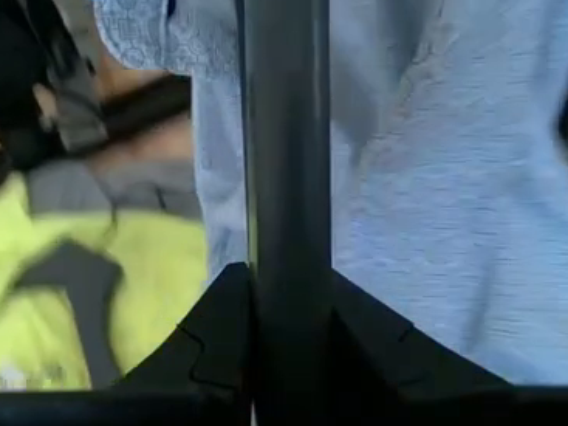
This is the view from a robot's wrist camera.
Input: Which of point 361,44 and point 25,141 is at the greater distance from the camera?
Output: point 25,141
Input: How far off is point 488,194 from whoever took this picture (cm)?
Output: around 14.5 centimeters
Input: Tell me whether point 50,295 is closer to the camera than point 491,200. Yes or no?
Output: no
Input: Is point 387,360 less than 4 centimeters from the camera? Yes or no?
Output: no
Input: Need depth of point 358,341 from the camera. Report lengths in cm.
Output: around 7.3 centimeters
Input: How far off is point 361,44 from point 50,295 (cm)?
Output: around 34.2 centimeters
